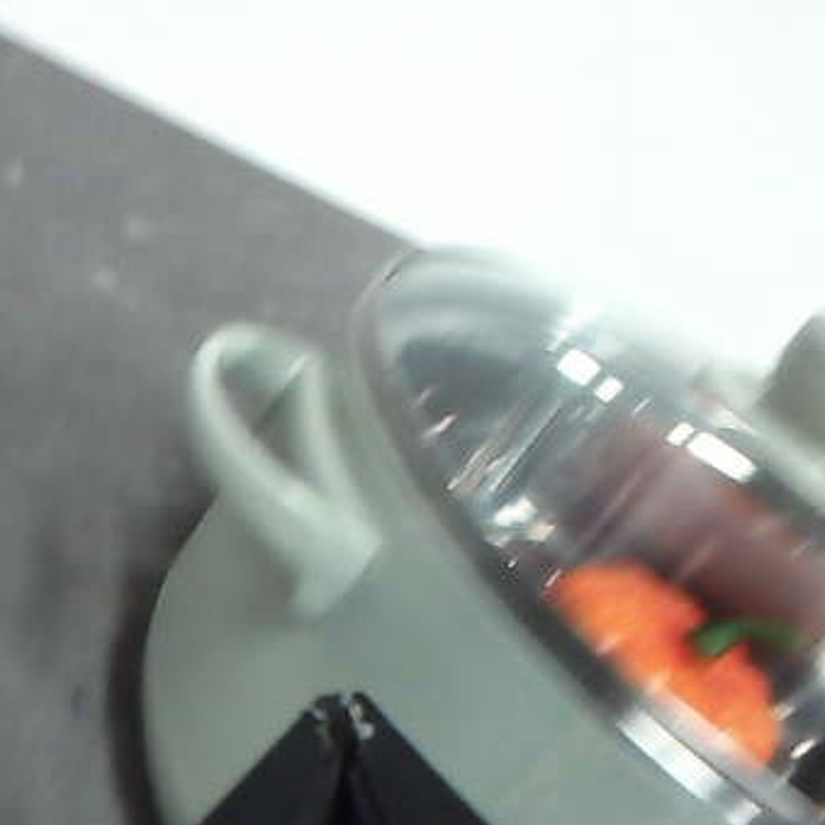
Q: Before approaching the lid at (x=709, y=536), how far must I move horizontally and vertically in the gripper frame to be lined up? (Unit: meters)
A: Move 0.110 m to the right and 0.052 m down.
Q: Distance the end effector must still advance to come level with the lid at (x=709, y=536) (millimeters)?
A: Something like 191 mm.
